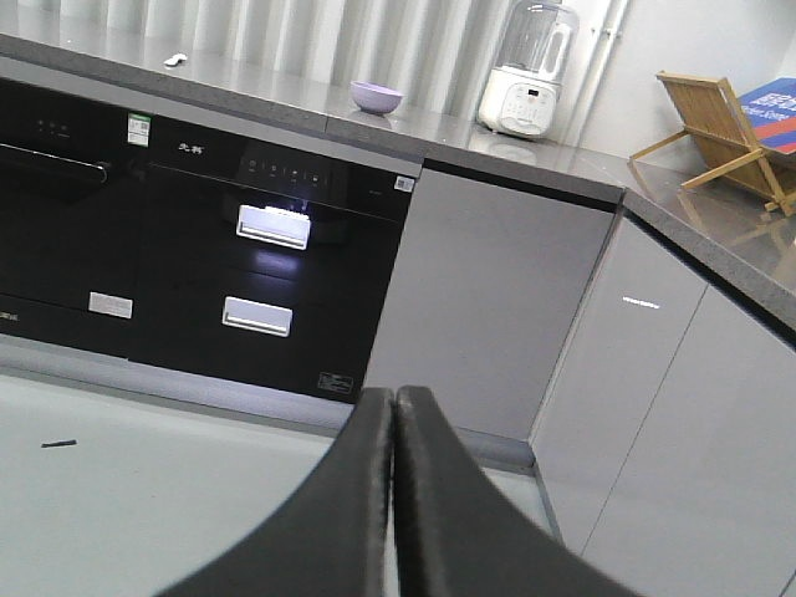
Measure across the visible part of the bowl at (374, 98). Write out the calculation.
True span ≈ 11.6 cm
Edge pixels: (351, 93), (397, 104)
Span in pixels = √((397 - 351)² + (104 - 93)²) = 47 px
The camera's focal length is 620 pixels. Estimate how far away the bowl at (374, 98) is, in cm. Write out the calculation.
Distance = focal length · true span / span in pixels = 620 · 11.6 / 47 = 153.0 cm
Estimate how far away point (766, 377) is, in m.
0.83
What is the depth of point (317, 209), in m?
1.45
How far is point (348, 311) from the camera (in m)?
1.50
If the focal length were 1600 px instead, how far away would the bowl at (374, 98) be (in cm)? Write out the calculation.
Distance = focal length · true span / span in pixels = 1600 · 11.6 / 47 = 394.9 cm
